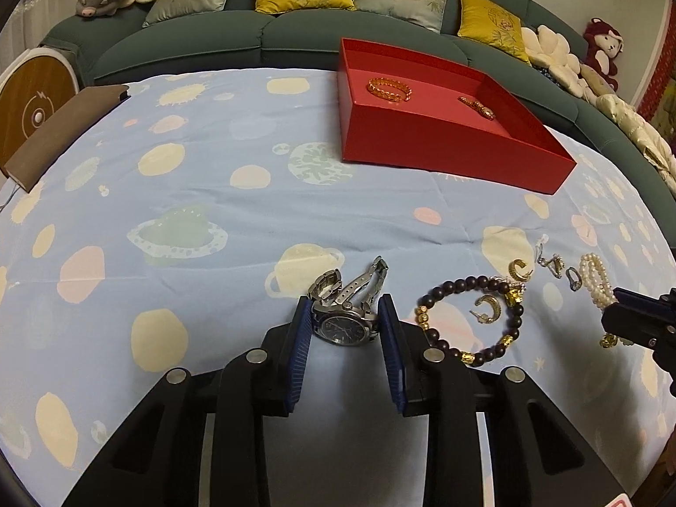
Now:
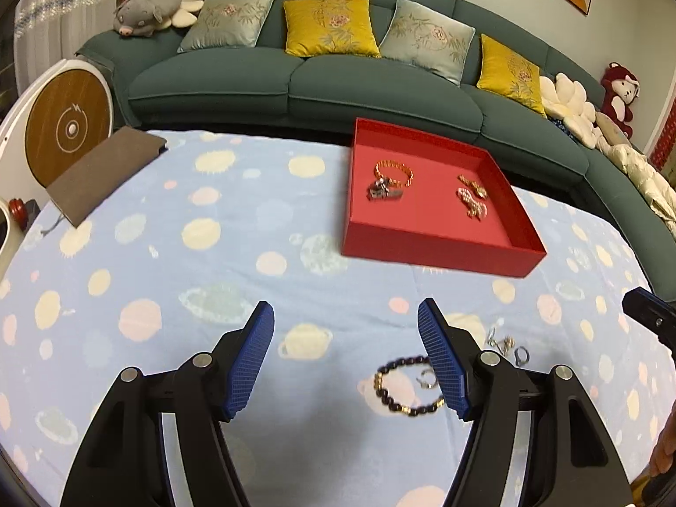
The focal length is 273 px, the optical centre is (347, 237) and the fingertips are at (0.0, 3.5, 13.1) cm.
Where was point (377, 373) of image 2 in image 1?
[419, 307]
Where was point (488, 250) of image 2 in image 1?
[518, 150]
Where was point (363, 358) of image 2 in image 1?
[394, 286]
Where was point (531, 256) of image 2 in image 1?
[562, 164]
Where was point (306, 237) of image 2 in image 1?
[294, 146]
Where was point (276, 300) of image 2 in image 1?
[259, 218]
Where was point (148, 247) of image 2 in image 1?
[98, 187]
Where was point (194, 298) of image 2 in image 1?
[147, 232]
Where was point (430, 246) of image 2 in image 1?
[455, 140]
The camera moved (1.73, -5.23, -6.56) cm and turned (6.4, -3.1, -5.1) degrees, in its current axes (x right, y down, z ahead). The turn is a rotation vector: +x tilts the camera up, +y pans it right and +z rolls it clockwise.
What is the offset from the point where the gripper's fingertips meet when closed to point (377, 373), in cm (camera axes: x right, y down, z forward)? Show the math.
In image 1: (419, 307)
Lens distortion: small
Without the rotation = (419, 307) rotated by (-6.4, 3.1, 5.1) degrees = (430, 349)
Parallax in x = 430 - 377 = 53 px
Pixels from centre = 430 - 347 = 83 px
Depth = (focal length * move right - pixels from centre * move ahead) / parallax = (273 * 1.73 - 83 * (-6.56)) / 53 = (472.29 - (-544.48)) / 53 = 1016.77 / 53 = 19.2 cm
Right of the camera ≈ 2.4 cm
Down from the camera ≈ 10.5 cm
Offset = (right, down, depth) - fingertips = (2.4, 10.5, 19.2) - (0.0, 3.5, 13.1) = (2.4, 7.0, 6.1) cm
Between the fingers? no
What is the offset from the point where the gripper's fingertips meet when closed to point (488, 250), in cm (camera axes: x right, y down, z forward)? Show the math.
In image 1: (518, 150)
Lens distortion: too large to triangulate
Depth by eye ≈ 25.5 cm
Right of the camera ≈ 14.6 cm
Down from the camera ≈ 1.4 cm
Offset = (right, down, depth) - fingertips = (14.6, 1.4, 25.5) - (0.0, 3.5, 13.1) = (14.6, -2.1, 12.4) cm
Between the fingers? no
